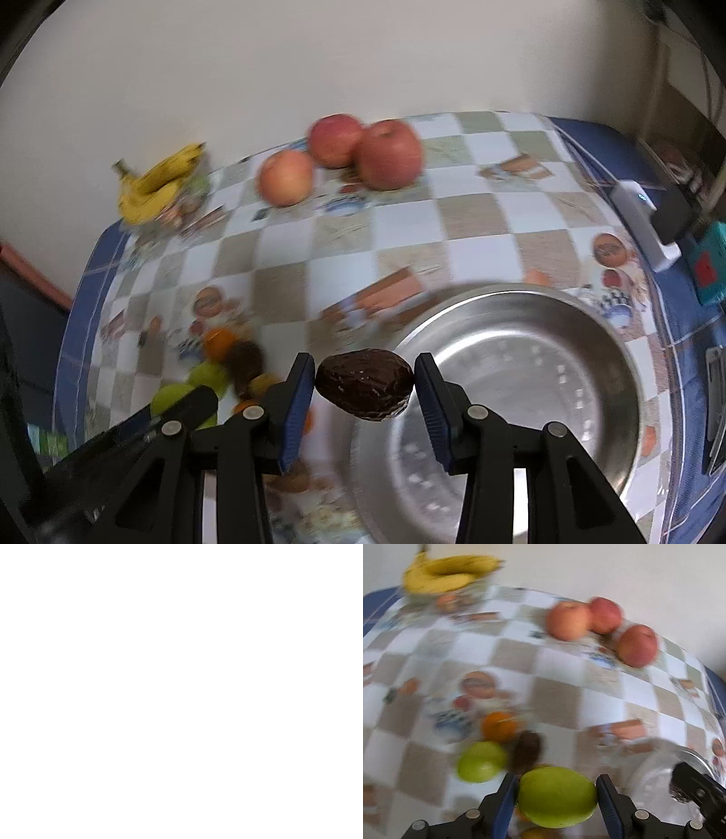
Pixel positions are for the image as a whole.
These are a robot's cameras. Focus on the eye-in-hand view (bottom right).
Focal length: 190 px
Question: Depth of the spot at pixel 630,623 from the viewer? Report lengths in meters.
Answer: 0.397 meters

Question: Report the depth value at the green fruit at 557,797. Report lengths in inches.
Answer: 3.5 inches

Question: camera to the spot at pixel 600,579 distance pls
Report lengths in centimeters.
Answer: 34.9 centimeters

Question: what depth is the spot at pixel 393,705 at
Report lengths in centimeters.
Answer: 19.8 centimeters

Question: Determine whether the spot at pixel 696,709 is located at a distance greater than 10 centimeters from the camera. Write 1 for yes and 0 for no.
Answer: 1

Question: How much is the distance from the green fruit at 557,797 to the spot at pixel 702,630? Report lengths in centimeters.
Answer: 52.8 centimeters

